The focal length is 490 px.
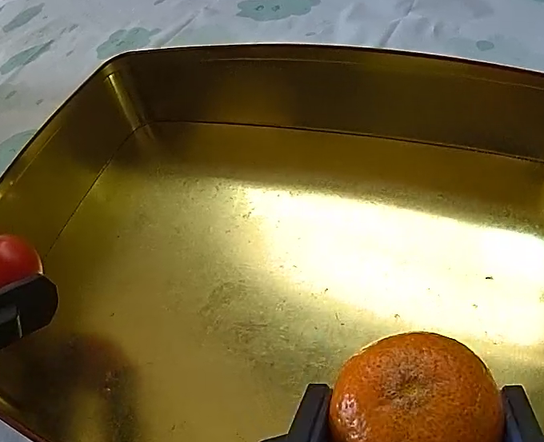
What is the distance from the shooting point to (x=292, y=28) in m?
0.33

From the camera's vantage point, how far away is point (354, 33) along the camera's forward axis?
0.994 ft

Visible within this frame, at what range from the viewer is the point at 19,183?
0.21 meters

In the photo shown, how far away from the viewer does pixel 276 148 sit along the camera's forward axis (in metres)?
0.24

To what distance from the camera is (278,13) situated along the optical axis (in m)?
0.35

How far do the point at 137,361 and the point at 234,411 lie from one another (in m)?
0.05

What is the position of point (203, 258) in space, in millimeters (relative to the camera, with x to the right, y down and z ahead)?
(-29, 15, 208)

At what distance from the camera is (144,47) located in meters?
0.36

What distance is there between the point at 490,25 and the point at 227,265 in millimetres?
231

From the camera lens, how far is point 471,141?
0.20 meters

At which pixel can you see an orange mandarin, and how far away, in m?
(417, 418), 0.089 m

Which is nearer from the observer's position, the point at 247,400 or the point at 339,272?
the point at 247,400

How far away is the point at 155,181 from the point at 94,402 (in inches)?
4.51

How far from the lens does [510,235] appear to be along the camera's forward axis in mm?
177

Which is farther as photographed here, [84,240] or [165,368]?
[84,240]

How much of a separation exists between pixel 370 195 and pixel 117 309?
4.69 inches

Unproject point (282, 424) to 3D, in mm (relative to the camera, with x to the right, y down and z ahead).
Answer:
(1, 66, 154)

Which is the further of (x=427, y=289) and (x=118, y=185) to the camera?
(x=118, y=185)
